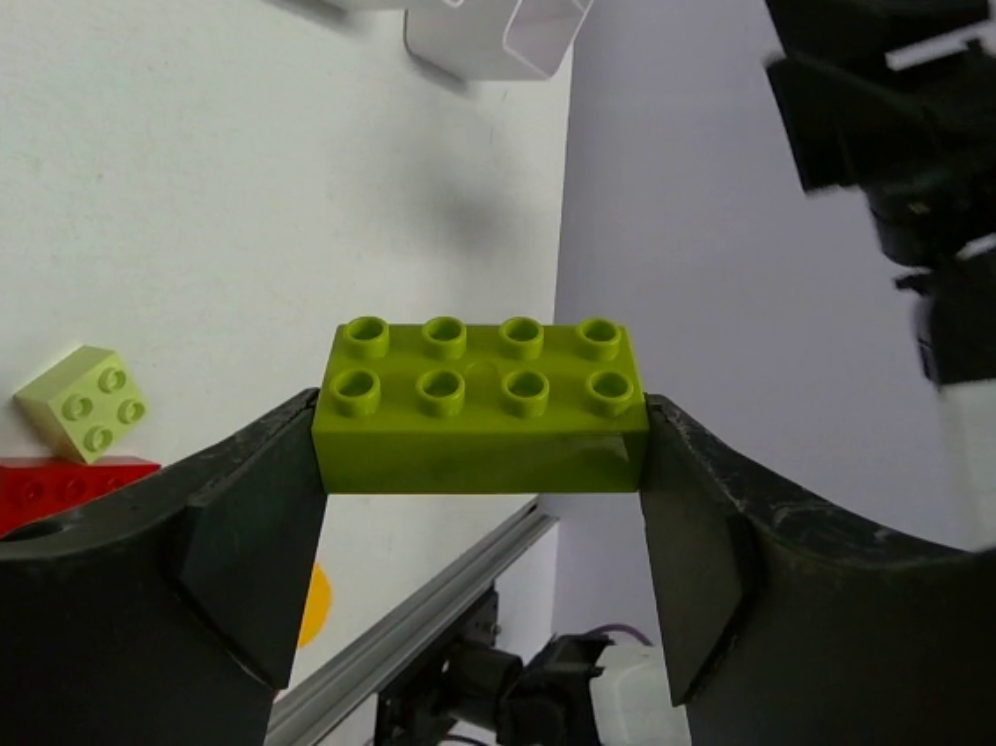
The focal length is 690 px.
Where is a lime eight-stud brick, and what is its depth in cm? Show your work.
Pixel: (442, 407)
Edge pixels: (319, 405), (644, 405)
Size in pixels = 644 - 319 = 325 px
True size: about 6.2 cm
Depth = focal length * true size / size in pixels = 690 * 6.2 / 325 = 13.2 cm
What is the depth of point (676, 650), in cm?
11.0
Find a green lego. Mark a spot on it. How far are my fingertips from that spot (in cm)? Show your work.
Where the fingertips would meet: pixel (484, 408), depth: about 14.9 cm
Green lego: pixel (83, 403), depth: about 25.4 cm
Forward = object depth - fingertip depth = 25.4 - 14.9 = 10.5 cm
Right of the fingertips: about -15.3 cm
Down from the fingertips: about 1.1 cm
Straight-line distance = sqrt(forward^2 + right^2 + down^2) = sqrt(10.5^2 + (-15.3)^2 + 1.1^2) = 18.6 cm
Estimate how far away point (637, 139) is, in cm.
77.5
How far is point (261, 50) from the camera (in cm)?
33.7
